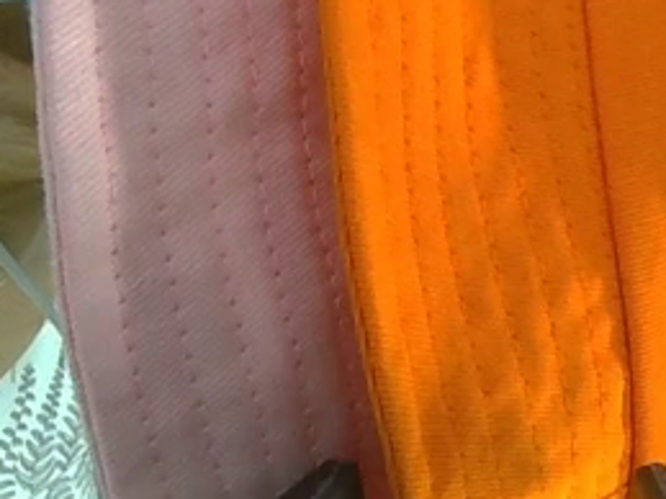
- the point at (471, 186) distance from lens (meters): 0.15
- the point at (639, 186) depth (from camera) (meters): 0.15
- lens-to-point at (369, 433) distance (meters): 0.14
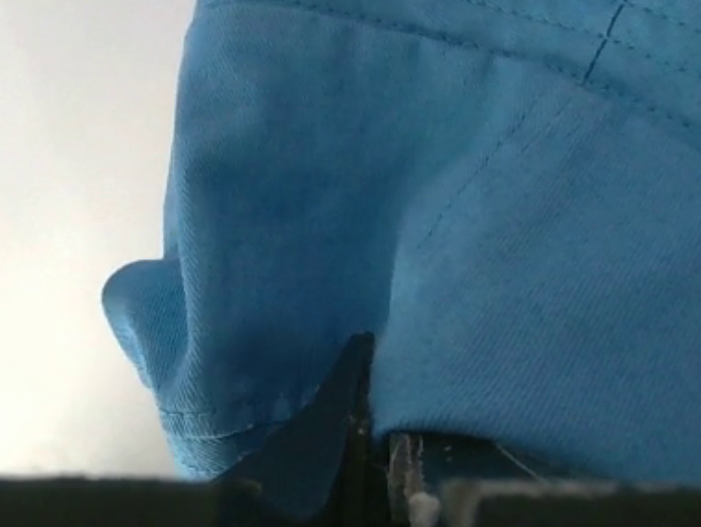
- the point at (30, 359) distance from lens (meters): 0.77
- the point at (392, 54) depth (from camera) (meters): 0.16
- lens-to-point at (444, 446) distance (meters): 0.08
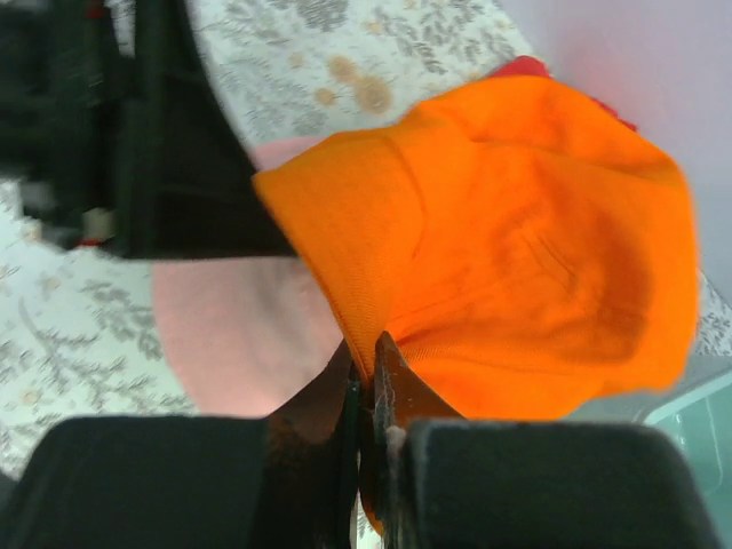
- the point at (236, 426) distance from lens (meters): 0.03
- the point at (388, 70) depth (from camera) (meters): 0.49
- lens-to-point at (93, 400) distance (meters): 0.36
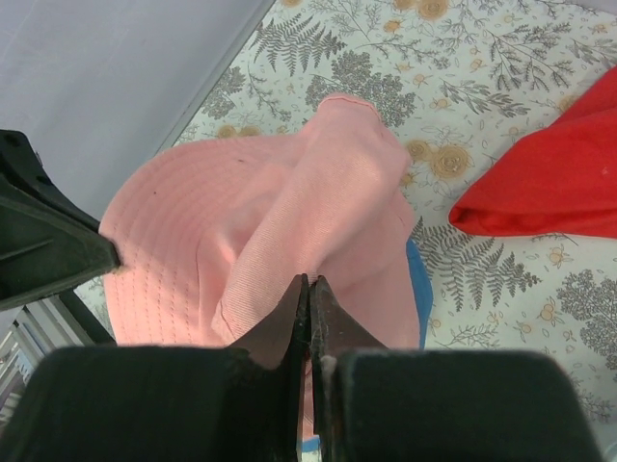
- the point at (224, 266) distance from lens (meters): 0.18
- the point at (468, 179) depth (from camera) (meters): 0.43
- lens-to-point at (455, 124) distance (meters): 0.45
